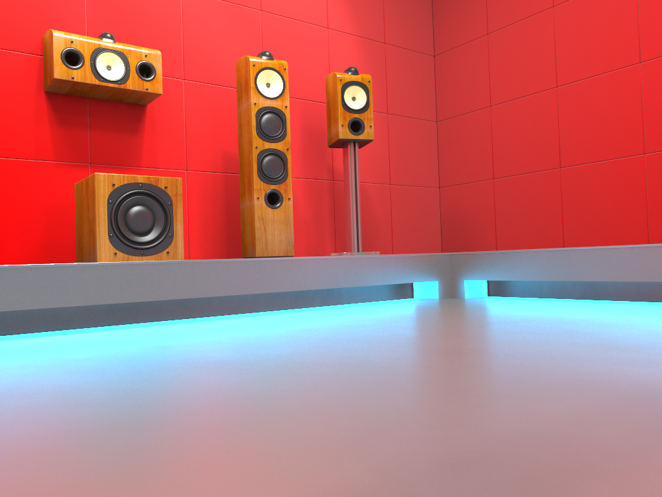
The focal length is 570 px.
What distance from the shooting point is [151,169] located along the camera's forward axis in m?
3.02

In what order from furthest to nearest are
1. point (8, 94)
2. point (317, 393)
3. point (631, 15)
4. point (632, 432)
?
1. point (631, 15)
2. point (8, 94)
3. point (317, 393)
4. point (632, 432)

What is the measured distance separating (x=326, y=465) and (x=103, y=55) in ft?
8.42

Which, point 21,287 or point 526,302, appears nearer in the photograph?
point 21,287

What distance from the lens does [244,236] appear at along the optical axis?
2.95 meters

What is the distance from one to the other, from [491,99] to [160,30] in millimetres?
2195

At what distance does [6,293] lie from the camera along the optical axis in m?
1.91

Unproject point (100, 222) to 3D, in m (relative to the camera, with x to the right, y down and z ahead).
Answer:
(-0.91, -0.10, 2.27)

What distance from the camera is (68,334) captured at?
6.67 ft

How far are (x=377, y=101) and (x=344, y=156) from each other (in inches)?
36.0

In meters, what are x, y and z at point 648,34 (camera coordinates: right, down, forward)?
(1.71, -1.15, 3.09)

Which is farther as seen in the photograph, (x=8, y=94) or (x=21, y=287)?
(x=8, y=94)

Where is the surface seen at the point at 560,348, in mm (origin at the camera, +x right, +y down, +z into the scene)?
(550, 240, 1376)

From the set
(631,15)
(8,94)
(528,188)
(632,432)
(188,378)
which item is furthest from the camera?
(528,188)

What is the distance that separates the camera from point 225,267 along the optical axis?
2388 millimetres

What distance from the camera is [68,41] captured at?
2.58 m

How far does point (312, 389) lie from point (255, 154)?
1.95m

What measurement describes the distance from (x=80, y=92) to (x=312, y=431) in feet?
8.26

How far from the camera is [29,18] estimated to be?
2702mm

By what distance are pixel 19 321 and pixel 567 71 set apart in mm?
3211

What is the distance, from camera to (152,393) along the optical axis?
1041 millimetres

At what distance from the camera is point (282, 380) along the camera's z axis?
111 cm

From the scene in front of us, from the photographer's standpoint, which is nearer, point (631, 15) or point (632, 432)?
point (632, 432)
